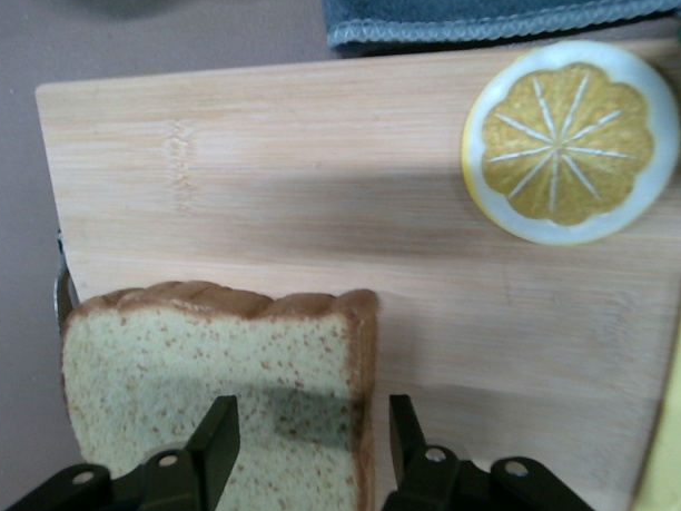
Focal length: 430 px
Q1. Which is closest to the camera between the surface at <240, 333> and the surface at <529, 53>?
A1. the surface at <529, 53>

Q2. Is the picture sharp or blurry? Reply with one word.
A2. Blurry

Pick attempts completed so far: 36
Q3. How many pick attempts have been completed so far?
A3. So far, 36 pick attempts have been completed.

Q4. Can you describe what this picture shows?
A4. A light board with wood grain lies on a grey surface, holding a slice of bread and a round yellow citrus slice. Two black gripper fingers reach in from the bottom, one of them over the bread. Part of a dark blue cloth shows at the top, and something pale yellow is at the right edge.

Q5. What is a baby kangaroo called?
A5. A baby kangaroo is called a joey.

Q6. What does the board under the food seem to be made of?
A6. It seems to be made of wood or bamboo.

